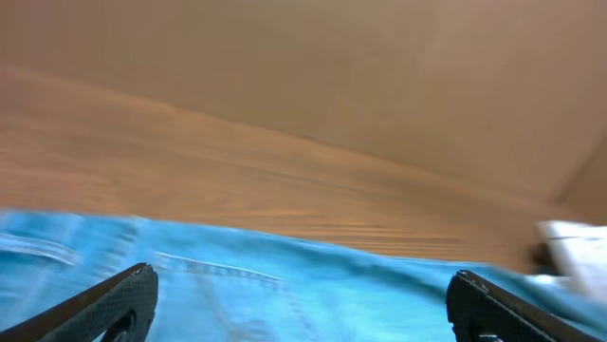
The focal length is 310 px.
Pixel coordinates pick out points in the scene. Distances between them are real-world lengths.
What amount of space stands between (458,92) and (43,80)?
2.547 feet

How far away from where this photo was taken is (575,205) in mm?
898

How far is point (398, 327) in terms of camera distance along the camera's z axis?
1.022 ft

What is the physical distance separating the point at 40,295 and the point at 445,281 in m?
0.407

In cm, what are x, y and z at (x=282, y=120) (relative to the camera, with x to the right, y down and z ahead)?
(-4.6, -10.6, 62.3)

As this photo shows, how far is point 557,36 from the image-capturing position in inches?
25.92

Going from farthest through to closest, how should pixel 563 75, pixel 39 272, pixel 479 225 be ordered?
pixel 563 75
pixel 479 225
pixel 39 272

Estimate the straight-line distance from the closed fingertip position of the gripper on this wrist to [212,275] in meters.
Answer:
0.221

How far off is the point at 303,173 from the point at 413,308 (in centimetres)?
26.5

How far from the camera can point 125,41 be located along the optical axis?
497 mm

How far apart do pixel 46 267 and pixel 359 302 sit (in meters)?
0.280

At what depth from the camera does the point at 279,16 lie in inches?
20.68

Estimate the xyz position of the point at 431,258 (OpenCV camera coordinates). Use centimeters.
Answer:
(18.0, 12.3, 44.0)

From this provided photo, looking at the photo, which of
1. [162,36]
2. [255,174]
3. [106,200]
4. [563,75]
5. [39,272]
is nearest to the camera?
[39,272]

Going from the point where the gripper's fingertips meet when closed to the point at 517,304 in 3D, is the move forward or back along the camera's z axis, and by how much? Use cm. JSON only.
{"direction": "back", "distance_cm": 2.6}

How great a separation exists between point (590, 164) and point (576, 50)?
38.3cm

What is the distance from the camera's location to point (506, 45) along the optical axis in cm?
64.4

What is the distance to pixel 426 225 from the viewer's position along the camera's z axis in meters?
0.521

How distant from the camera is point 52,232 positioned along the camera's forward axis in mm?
267

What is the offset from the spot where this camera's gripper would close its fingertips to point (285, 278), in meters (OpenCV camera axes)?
(-0.019, 0.075, 0.220)

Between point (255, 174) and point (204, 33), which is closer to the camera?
point (255, 174)

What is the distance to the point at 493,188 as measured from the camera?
813 millimetres

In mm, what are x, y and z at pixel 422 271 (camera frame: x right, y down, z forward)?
(148, 124, 388)

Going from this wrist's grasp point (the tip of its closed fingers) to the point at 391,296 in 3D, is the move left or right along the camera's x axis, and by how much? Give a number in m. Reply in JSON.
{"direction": "right", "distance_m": 0.097}

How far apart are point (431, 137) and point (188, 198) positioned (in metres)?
0.571

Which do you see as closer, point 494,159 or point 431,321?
point 431,321

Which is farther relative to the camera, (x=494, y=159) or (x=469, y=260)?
(x=494, y=159)
